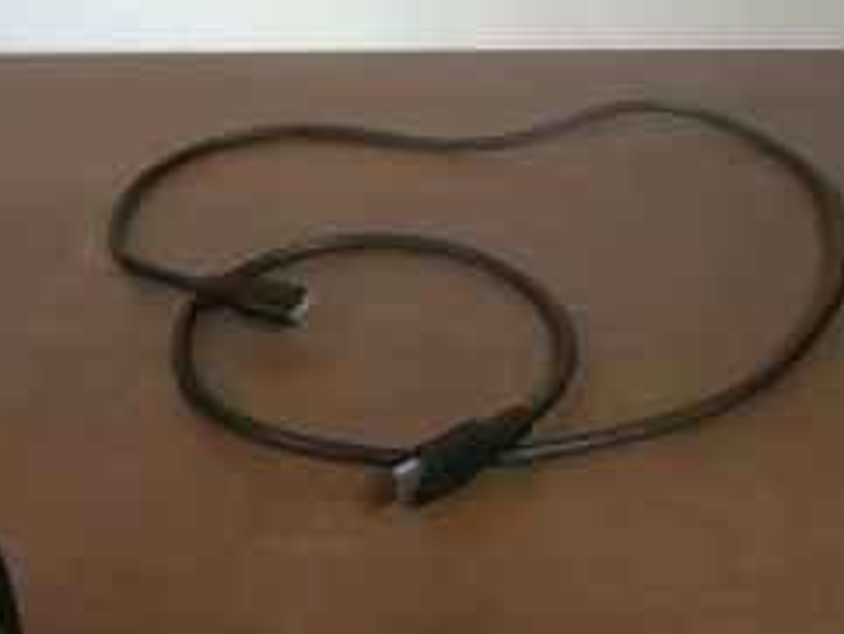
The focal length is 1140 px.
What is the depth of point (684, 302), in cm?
42.5
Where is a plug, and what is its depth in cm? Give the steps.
Pixel: (460, 453)
Edges: (386, 496), (529, 414)
Size in pixels = √((529 − 386)² + (496 − 414)²) = 165 px
Physical size ≈ 5.0 cm
Distance from the camera = focal length × physical size ÷ size in pixels = 1140 × 5.0 ÷ 165 = 34.5 cm
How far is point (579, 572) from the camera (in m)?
0.312
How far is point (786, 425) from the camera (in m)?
0.367
